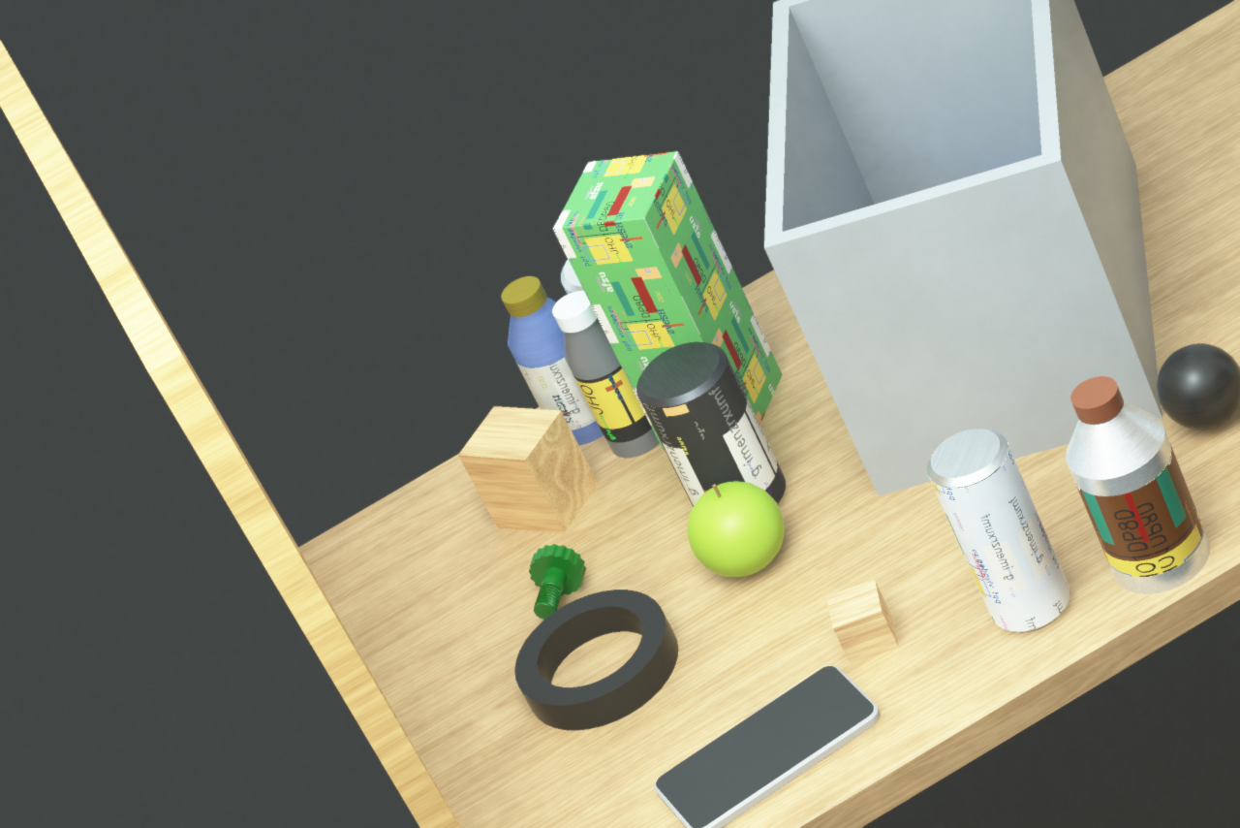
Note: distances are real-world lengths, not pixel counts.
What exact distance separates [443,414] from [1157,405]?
1561 mm

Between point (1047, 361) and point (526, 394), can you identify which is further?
point (526, 394)

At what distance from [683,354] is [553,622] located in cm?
20.2

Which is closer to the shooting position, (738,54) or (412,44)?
(738,54)

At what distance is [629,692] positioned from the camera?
7.861ft

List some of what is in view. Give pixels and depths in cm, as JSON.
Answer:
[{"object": "block", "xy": [528, 469], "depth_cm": 255.2}, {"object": "can", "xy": [999, 529], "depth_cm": 225.8}]

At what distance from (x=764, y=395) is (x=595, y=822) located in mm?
402

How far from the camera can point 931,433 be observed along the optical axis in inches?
96.20

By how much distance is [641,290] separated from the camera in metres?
2.512

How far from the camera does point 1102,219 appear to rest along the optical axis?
241.3 cm

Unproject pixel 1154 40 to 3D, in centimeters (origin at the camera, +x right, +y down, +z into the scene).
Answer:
(57.2, -40.0, 390.3)

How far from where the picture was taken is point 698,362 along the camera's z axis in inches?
96.97

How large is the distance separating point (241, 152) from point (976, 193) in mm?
2291

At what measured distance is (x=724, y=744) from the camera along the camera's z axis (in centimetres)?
233.1

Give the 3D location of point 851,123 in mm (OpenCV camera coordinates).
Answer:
(167, -210, 2638)

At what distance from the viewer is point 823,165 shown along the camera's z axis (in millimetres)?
2545

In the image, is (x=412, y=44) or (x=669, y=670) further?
(x=412, y=44)

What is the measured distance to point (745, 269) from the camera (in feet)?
12.699
